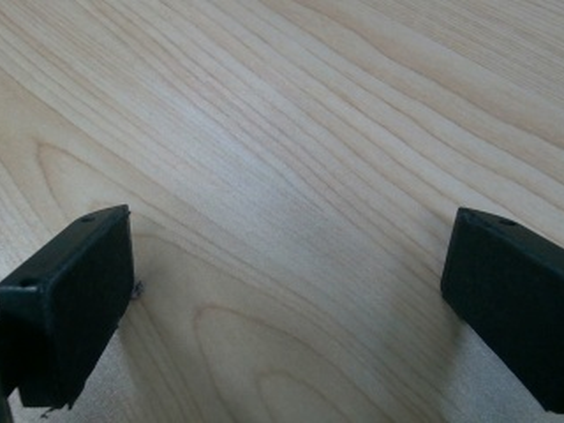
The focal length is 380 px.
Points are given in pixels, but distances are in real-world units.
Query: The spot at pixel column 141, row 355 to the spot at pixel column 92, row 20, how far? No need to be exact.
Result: about 131 millimetres
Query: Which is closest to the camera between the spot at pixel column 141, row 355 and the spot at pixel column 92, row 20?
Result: the spot at pixel column 141, row 355
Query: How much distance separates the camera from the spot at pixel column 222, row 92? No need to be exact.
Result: about 132 millimetres
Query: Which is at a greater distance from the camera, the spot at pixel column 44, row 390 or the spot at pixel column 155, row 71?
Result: the spot at pixel column 155, row 71
